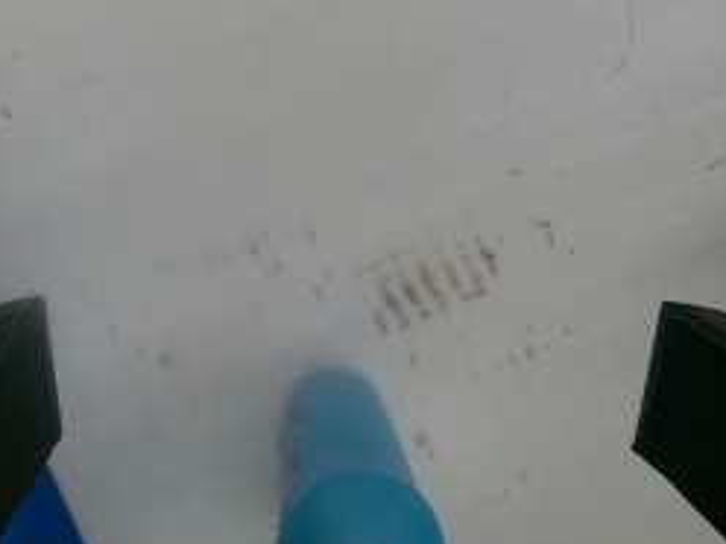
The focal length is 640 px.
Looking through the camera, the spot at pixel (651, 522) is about 36.6 cm away.
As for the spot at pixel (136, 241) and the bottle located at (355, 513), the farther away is the spot at pixel (136, 241).
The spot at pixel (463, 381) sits 35.0 cm from the camera.
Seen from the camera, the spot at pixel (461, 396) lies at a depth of 35.0 cm.
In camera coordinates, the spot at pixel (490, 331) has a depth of 35.0 cm.
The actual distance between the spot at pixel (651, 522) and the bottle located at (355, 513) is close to 25.1 cm.
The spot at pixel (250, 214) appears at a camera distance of 33.3 cm.
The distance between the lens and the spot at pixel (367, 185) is 33.8 cm.
